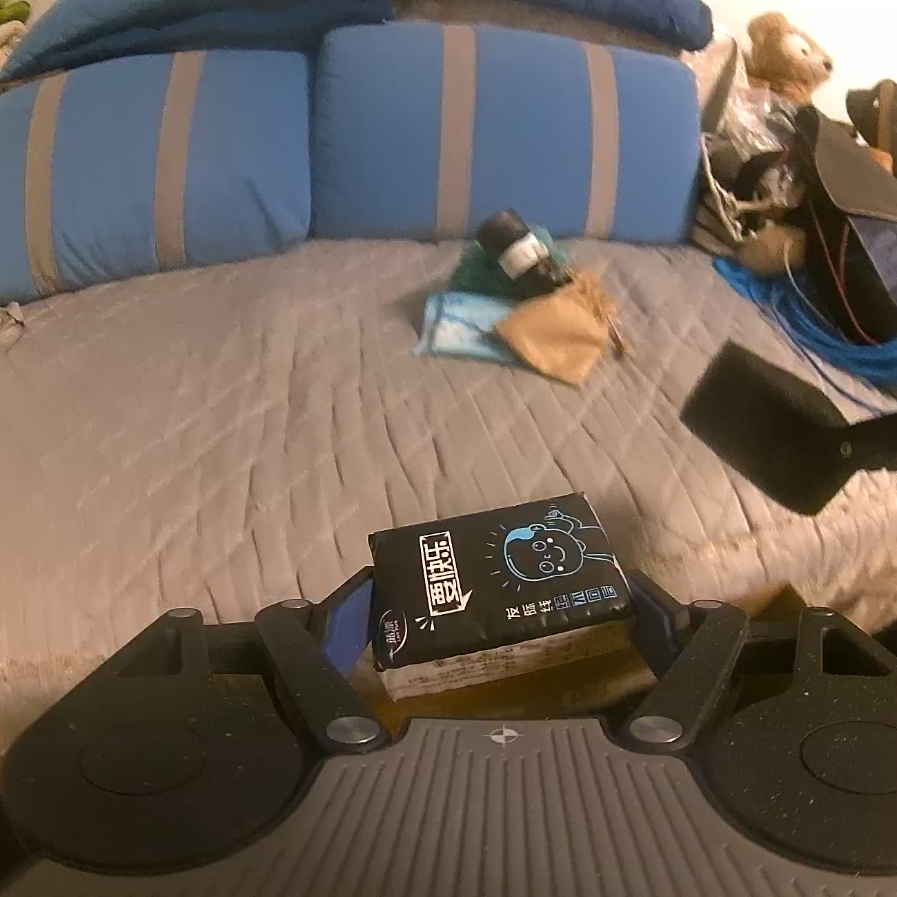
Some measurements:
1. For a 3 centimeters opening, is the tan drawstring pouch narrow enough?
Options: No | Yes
No
